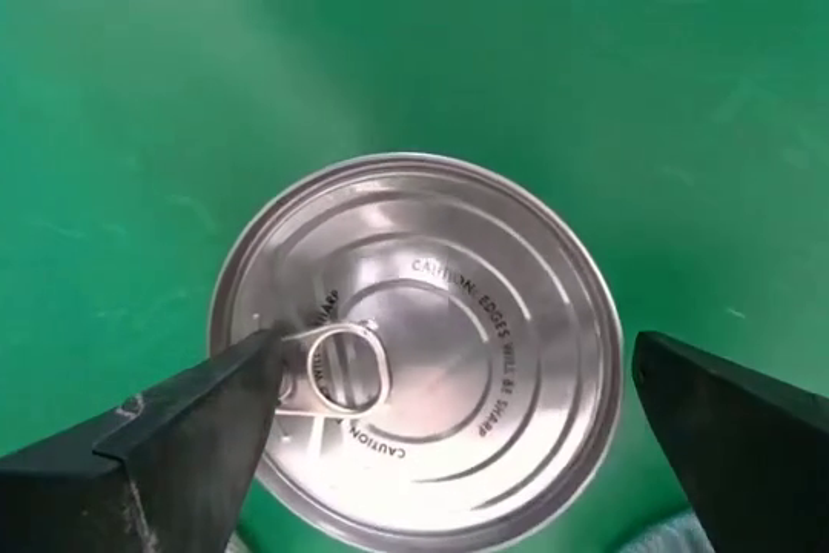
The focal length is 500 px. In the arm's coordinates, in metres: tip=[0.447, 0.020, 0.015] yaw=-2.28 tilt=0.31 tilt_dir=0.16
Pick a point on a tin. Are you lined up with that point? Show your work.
Tin: at (416, 352)
Going straight down, the gripper lands at: (473, 353)
Error right in the image ≈ -0.013 m
Error up in the image ≈ 0.000 m
Image right, in the arm's axes = (cos(yaw), sin(yaw)) = (cos(-2.28), sin(-2.28)) = (-0.651, -0.759)
Image up, in the arm's axes = (-sin(yaw), cos(yaw)) = (0.759, -0.651)
Move = error right × image right + error up × image up = -0.013 × (-0.651, -0.759) + 0.000 × (0.759, -0.651) = (0.008, 0.010) m
New position = tip + move = (0.447, 0.020) + (0.008, 0.010) = (0.455, 0.030) m
Distance to move = √(0.008² + 0.010²) = 0.013 m
Lined up (within 0.02 m)? 0.013 < 0.02, so yes
